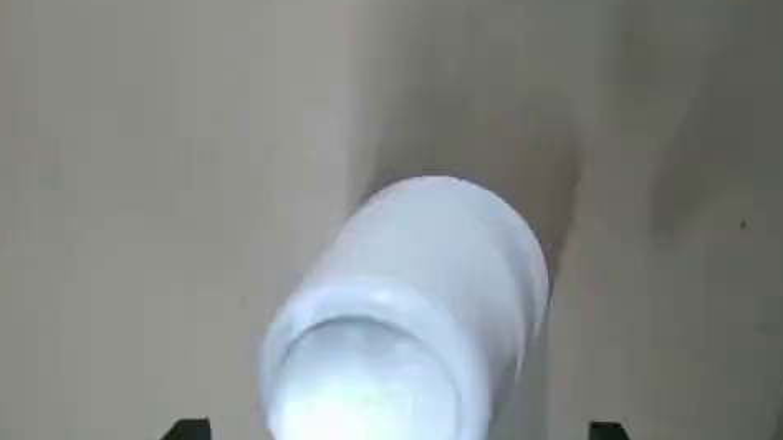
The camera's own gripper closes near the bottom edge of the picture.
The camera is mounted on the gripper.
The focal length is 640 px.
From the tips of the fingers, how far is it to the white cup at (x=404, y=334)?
3.5 centimeters
